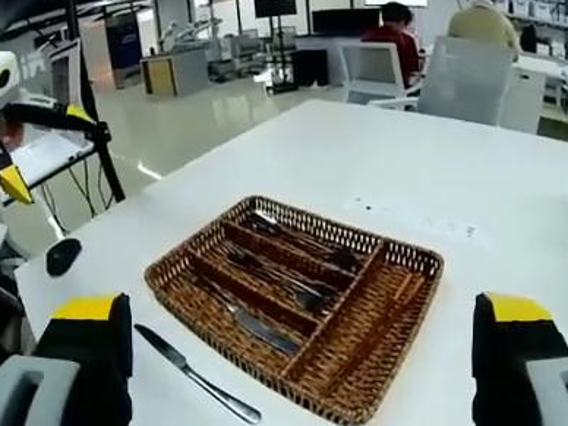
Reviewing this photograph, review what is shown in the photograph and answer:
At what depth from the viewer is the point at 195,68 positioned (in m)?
4.593

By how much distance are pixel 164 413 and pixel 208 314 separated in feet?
0.530

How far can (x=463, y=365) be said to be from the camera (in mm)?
299

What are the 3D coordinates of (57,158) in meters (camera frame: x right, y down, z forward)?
(-0.523, -0.104, 0.568)

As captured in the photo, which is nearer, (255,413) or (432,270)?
(255,413)

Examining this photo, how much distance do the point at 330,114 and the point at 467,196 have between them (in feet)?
2.190

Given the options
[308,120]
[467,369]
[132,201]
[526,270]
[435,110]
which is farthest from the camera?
[435,110]

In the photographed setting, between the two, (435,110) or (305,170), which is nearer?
(305,170)

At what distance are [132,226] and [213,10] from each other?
6.115m

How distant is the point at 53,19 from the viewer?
13.003ft

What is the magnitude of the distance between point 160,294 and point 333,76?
4.310 meters

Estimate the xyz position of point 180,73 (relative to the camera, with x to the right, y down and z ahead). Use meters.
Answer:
(-1.698, -2.202, 4.452)

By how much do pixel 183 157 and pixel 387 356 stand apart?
2.582 m

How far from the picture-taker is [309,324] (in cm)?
35.4

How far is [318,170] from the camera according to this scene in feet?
2.453

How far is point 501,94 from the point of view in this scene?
994 mm

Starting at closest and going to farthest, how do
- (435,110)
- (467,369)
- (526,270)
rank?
1. (467,369)
2. (526,270)
3. (435,110)

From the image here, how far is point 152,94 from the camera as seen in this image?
4.922 meters

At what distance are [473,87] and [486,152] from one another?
58.2 cm

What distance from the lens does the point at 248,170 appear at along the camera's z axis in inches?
30.82

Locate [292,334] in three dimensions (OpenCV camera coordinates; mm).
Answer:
(9, 157, 377)

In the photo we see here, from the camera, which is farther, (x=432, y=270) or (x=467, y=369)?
(x=432, y=270)

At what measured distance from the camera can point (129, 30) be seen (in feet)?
16.081
